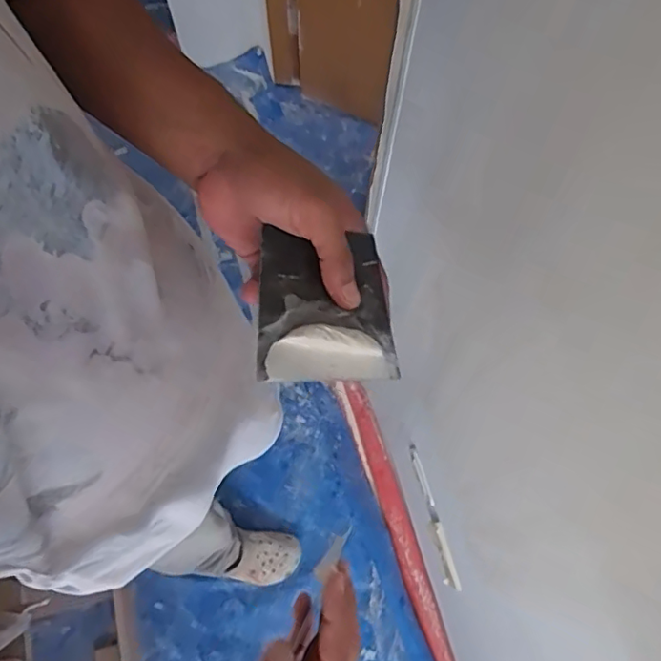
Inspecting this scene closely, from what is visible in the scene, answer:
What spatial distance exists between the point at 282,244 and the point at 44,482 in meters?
0.200

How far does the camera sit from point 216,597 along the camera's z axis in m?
1.345

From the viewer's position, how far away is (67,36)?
0.350m

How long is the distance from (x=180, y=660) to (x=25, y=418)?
4.019 feet

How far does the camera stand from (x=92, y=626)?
1318 mm

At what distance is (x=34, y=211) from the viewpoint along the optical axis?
0.270 m

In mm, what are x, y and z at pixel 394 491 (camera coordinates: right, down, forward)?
(157, 396, 1371)

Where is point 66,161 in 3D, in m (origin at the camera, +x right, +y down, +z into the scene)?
(-0.132, -0.084, 0.280)

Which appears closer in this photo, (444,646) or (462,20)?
(462,20)

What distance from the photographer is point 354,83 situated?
1.646m

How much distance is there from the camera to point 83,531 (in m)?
0.387

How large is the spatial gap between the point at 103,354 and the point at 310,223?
14.4cm

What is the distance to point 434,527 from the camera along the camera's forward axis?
107.0 cm

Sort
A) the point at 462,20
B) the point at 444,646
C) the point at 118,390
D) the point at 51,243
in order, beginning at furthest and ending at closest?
1. the point at 444,646
2. the point at 462,20
3. the point at 118,390
4. the point at 51,243

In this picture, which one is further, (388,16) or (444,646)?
(388,16)

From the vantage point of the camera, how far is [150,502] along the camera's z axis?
0.408m

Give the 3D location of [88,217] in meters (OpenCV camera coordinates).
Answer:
(-0.129, -0.060, 0.301)

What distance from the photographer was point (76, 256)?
30.0 cm

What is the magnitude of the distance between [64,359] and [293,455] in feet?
3.836

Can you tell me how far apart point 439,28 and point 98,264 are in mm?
411

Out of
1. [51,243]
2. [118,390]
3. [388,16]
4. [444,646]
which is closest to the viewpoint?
[51,243]

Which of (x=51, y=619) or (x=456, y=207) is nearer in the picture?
(x=456, y=207)

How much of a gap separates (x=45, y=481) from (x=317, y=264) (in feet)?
0.676
